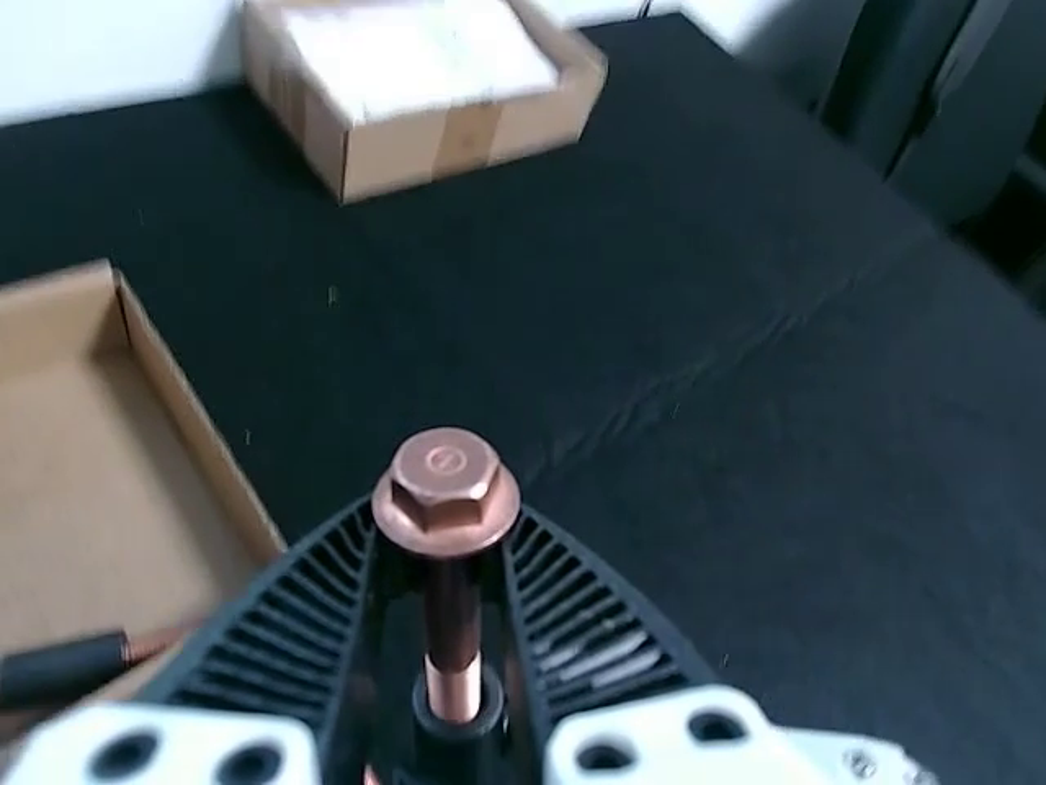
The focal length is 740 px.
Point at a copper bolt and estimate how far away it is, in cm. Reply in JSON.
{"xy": [445, 502], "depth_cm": 10.4}
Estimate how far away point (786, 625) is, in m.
0.319
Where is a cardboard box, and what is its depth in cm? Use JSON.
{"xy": [136, 524], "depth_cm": 26.2}
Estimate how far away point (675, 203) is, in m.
0.469
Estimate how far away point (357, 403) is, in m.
0.322
